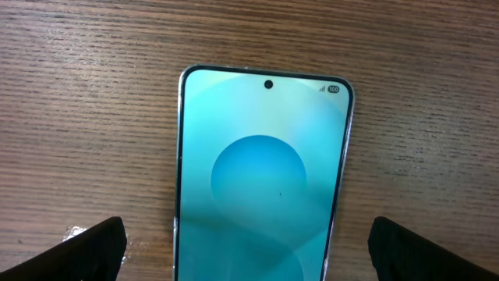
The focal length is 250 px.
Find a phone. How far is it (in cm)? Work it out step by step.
Position in the image: (266, 119)
Edges: (177, 172), (341, 178)
Size in pixels = √((341 − 177)² + (178 − 172)²) = 164 px
Real size ≈ 7.4 cm
Depth = focal length × real size / size in pixels = 250 × 7.4 / 164 = 11.3 cm
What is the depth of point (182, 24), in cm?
10.6
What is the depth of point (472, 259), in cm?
13.2
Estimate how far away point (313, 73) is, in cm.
11.0
